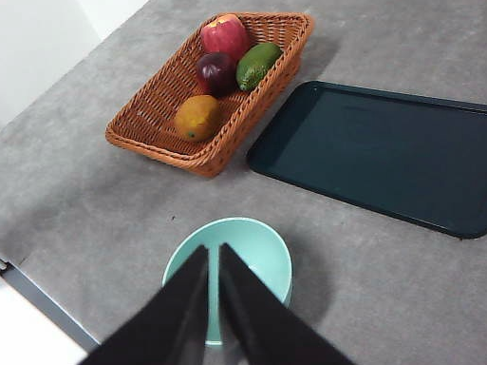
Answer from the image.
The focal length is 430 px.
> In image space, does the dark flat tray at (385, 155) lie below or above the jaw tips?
The dark flat tray at (385, 155) appears above the jaw tips in the image.
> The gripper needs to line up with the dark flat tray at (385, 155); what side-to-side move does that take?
18.8 cm to the right.
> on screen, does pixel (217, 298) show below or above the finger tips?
Pixel (217, 298) appears below the finger tips in the camera image.
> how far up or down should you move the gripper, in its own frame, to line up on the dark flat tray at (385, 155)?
Go 9.6 cm down.
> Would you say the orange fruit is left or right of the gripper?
Easy: left.
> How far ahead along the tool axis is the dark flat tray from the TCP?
That'd be 32.8 cm.
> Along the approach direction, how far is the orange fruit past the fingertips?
Something like 42.1 cm.
